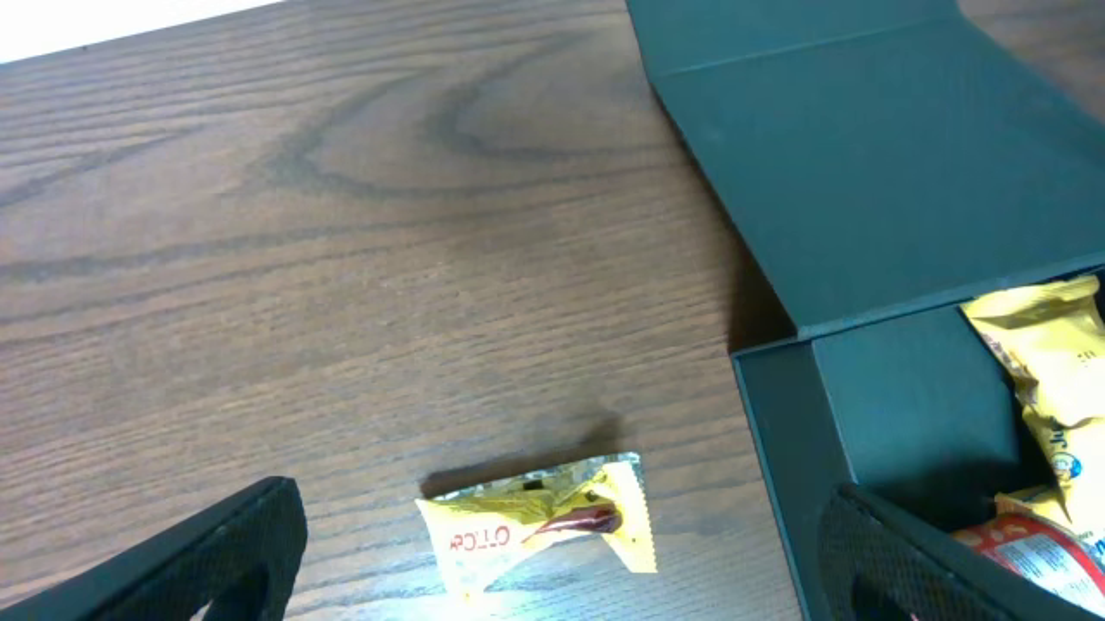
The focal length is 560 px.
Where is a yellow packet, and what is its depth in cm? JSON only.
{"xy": [505, 518], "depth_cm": 25.1}
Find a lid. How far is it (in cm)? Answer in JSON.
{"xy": [903, 161], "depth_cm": 27.1}
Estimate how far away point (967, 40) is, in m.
0.32
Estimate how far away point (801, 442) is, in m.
0.25
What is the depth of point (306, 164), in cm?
30.9
